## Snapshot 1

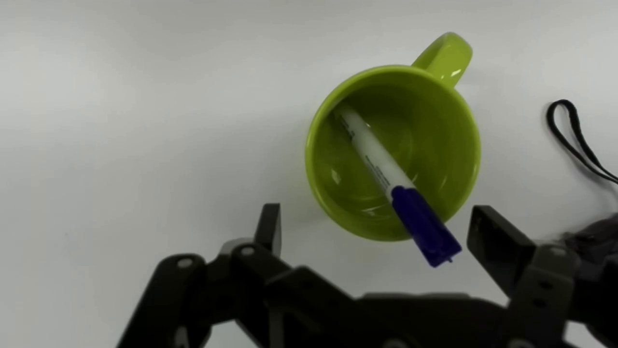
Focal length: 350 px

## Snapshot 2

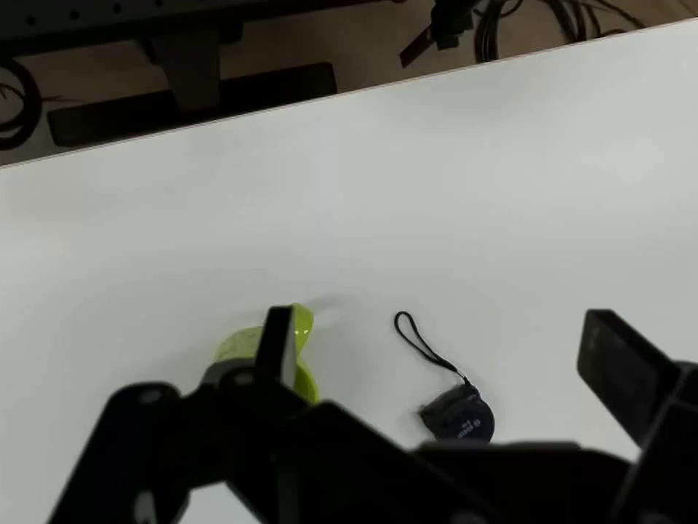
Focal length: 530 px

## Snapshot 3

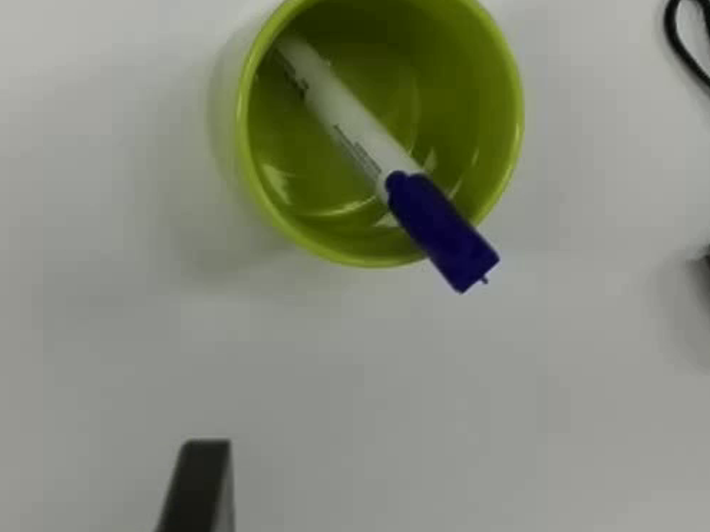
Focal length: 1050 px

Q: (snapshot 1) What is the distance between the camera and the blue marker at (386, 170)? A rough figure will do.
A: 7 in
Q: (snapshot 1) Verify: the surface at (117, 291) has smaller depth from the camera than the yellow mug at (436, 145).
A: No
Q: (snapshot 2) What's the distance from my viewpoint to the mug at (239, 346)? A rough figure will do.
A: 18 in
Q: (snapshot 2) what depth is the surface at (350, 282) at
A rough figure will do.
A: 20 in
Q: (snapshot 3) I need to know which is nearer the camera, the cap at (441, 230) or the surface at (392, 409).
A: The cap at (441, 230)
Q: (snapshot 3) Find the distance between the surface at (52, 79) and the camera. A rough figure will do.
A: 15 in
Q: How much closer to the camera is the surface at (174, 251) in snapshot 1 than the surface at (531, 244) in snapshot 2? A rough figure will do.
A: 11 in
